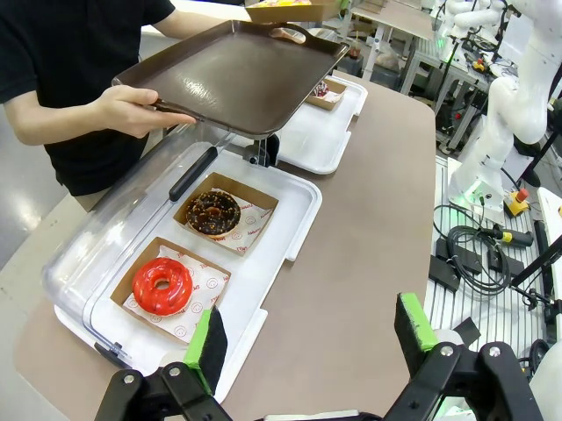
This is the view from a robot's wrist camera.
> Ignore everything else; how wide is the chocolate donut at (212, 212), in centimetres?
9.4
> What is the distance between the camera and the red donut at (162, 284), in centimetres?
44.6
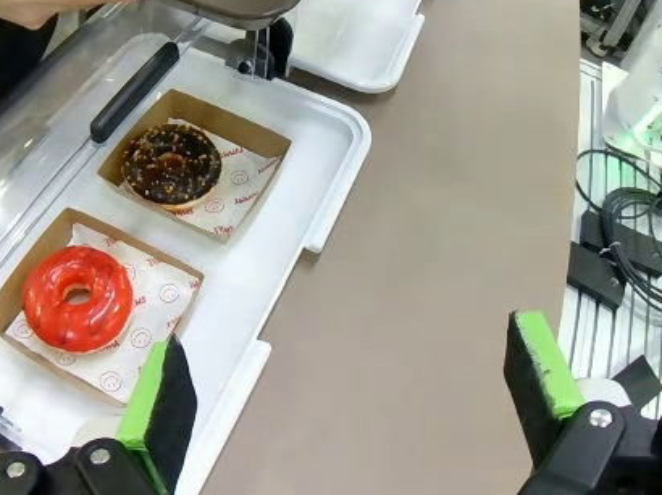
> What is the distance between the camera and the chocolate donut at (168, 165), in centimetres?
53.3
